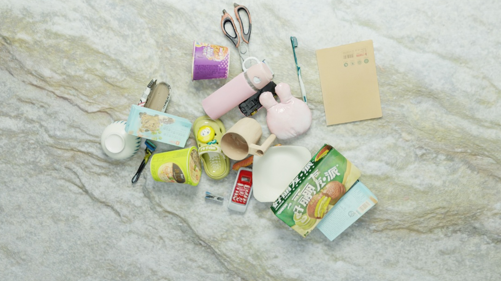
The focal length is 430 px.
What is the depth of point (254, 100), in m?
1.159
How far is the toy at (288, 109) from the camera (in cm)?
115.2
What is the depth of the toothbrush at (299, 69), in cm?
115.7
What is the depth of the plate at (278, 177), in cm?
119.0
